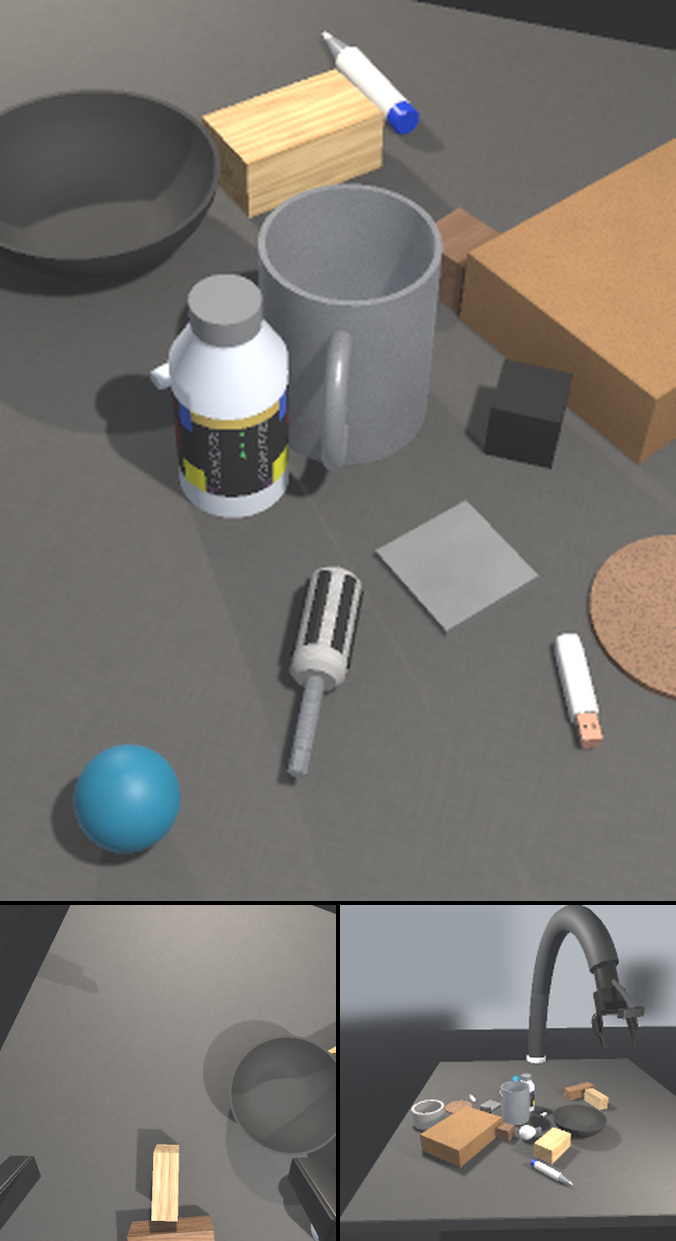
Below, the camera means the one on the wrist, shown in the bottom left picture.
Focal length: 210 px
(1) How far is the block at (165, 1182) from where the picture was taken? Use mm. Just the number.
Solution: 251
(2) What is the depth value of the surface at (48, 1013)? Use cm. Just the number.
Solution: 31.4
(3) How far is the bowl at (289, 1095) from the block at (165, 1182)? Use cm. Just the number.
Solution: 19.8
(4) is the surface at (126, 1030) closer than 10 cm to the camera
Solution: No
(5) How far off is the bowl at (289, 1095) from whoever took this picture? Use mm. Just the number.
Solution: 282
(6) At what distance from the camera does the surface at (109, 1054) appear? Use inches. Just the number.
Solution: 12.0
